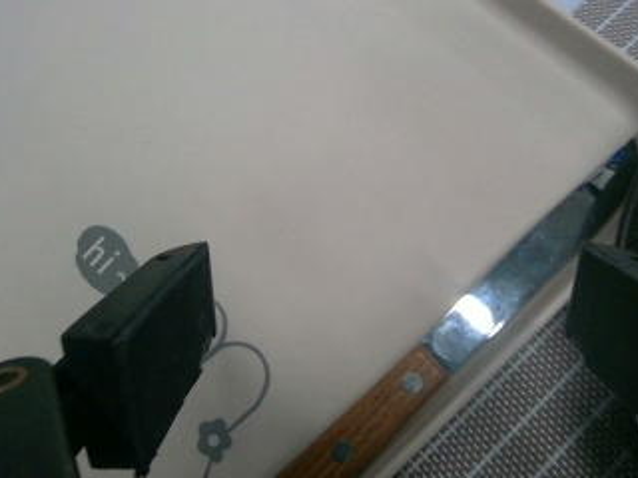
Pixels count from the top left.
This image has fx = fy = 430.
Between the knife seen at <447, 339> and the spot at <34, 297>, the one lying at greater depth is the spot at <34, 297>.
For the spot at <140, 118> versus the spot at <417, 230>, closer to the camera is the spot at <417, 230>.
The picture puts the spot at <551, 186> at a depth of 15 cm.
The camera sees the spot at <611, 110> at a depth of 15 cm.
